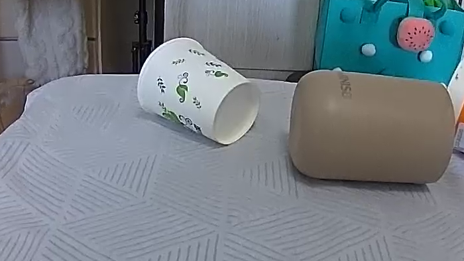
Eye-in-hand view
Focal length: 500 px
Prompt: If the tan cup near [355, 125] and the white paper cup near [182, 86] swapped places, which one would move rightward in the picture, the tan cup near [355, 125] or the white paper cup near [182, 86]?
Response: the white paper cup

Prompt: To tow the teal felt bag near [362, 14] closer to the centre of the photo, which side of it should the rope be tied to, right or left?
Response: left

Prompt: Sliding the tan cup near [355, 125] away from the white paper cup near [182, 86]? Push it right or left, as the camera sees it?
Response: right

